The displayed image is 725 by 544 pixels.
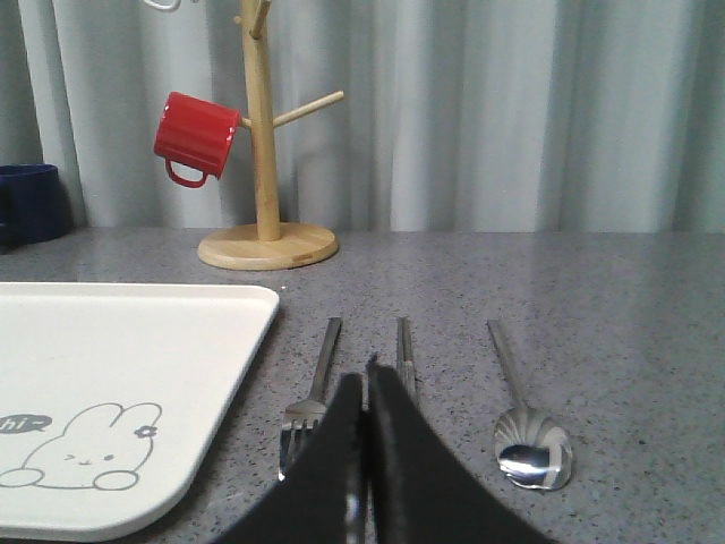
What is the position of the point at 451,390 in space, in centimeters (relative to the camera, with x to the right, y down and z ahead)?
(5.6, 8.0, 33.9)

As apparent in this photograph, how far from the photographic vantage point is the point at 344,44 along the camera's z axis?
631 mm

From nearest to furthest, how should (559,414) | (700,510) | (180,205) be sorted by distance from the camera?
1. (700,510)
2. (559,414)
3. (180,205)

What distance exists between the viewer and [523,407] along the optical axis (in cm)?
30.7

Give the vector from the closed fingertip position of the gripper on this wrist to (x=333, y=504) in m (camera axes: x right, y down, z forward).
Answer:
(-0.006, -0.002, -0.048)

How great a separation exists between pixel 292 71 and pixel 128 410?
447 mm

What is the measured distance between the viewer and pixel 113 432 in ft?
0.981

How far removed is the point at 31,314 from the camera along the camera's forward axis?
445 millimetres

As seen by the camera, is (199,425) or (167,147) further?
(167,147)

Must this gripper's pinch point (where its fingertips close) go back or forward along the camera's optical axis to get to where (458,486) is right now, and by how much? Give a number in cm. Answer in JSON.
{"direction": "back", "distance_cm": 4.4}

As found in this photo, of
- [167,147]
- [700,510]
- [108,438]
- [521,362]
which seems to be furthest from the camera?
[167,147]

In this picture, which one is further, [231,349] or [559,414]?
[231,349]

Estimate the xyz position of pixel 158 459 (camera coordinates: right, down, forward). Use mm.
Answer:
(-99, 99, 277)

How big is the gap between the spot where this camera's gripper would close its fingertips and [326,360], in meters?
0.255

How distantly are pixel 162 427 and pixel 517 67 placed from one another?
519mm

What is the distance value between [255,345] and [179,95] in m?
0.284

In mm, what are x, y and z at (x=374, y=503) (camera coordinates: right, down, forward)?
(3, 40, 93)

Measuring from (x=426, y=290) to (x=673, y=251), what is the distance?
11.85 inches

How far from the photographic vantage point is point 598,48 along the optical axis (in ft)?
2.012

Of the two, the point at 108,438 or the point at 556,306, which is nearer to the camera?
the point at 108,438

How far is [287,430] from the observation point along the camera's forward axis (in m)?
0.278

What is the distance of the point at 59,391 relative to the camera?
1.108 feet

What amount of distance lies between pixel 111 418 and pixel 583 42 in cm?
58.6

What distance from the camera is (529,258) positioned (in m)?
0.577

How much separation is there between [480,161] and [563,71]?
128mm

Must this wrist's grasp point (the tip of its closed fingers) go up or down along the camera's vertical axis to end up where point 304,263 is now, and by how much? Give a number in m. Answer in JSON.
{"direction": "up", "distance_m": 0.027}

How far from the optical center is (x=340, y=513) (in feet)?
0.219
